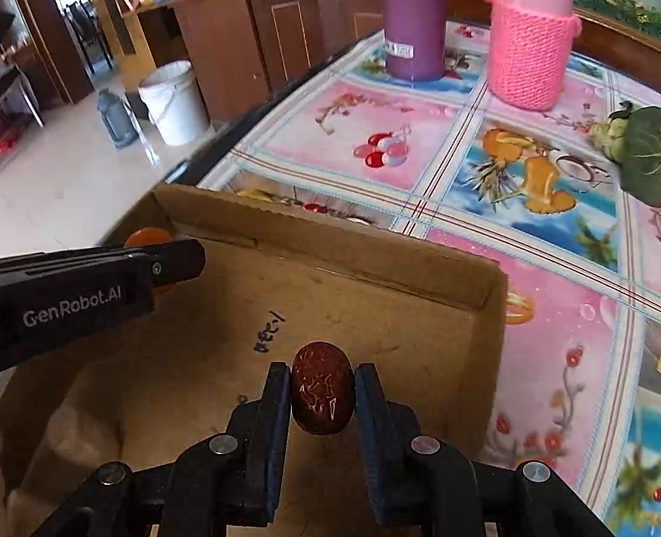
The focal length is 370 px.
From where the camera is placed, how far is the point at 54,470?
13.5 centimetres

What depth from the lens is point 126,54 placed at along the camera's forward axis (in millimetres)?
1604

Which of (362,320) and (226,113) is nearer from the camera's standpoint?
(362,320)

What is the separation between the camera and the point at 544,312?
171 mm

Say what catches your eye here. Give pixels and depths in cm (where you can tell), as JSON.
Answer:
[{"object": "orange", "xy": [146, 239]}, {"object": "wrinkled dark red date", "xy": [322, 387], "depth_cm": 11.2}, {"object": "leafy green fruit", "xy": [642, 151]}, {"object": "pink knit-sleeved bottle", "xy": [534, 25], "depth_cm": 22.1}]

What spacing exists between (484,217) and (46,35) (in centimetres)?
377.3

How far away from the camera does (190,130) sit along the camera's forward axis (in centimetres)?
167.0

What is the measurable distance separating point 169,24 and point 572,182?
205.9 cm

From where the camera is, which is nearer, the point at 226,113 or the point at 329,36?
the point at 329,36

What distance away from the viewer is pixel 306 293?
0.189 meters

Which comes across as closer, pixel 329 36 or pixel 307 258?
pixel 307 258

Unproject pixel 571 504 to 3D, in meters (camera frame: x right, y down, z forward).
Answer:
(0.047, 0.045, 0.049)

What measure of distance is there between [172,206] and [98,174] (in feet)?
6.465

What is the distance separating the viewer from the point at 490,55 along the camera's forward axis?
0.285 metres

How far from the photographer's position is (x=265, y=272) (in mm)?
200

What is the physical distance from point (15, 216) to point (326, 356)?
8.218ft

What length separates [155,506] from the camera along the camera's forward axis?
0.056 metres

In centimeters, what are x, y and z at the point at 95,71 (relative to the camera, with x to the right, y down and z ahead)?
(-261.4, -225.1, 310.0)
